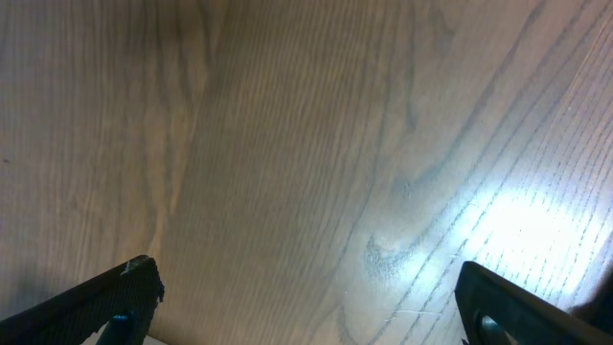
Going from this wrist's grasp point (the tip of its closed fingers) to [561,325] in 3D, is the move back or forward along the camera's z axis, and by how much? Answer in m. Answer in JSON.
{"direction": "back", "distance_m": 0.036}

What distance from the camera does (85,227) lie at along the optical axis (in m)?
0.31

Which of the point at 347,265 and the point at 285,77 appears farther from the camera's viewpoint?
the point at 347,265

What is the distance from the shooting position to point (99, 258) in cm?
31.5

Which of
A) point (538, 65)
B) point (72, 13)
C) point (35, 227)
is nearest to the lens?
point (538, 65)

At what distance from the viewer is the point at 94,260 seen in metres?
0.32

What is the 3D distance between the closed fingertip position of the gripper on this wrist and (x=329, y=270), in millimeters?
205

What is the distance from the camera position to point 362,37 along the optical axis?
0.805 ft

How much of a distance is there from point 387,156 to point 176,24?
209mm

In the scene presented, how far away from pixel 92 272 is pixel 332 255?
0.819 feet

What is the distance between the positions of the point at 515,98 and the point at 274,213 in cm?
22.0

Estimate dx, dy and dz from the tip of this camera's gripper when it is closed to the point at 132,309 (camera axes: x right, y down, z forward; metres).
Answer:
(-0.046, 0.003, -0.011)

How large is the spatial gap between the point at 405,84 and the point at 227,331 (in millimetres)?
290

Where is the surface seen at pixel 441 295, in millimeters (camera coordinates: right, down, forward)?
(126, 114, 284)

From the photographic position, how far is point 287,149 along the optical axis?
270 mm

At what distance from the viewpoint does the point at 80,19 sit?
0.27 m

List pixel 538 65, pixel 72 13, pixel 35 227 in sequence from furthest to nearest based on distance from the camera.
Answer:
pixel 35 227 → pixel 72 13 → pixel 538 65

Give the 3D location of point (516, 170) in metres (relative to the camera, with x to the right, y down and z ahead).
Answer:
(0.176, -0.001, 0.255)

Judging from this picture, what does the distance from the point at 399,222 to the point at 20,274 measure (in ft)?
1.30

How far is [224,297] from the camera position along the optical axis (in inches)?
12.13

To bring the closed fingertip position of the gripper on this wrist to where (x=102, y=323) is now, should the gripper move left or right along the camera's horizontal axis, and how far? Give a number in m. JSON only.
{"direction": "left", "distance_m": 0.047}

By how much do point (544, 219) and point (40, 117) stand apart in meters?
0.46

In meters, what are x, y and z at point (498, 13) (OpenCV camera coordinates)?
(0.147, -0.119, 0.232)

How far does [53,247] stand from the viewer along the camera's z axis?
0.32 meters

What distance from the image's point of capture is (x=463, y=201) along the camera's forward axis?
0.26 meters

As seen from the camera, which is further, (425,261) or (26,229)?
(26,229)

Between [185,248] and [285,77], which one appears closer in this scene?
[285,77]
